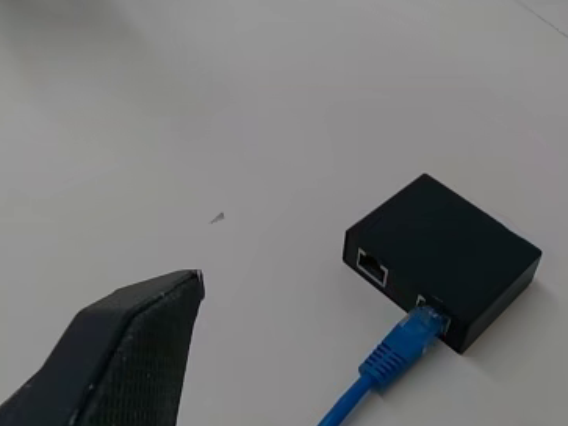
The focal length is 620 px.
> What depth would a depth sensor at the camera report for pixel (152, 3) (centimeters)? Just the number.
34.8
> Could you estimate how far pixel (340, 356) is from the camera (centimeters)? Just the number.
19.9
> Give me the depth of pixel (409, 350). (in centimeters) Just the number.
18.7
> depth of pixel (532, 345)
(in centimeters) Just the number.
19.9
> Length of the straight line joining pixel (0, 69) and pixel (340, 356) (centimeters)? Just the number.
21.7
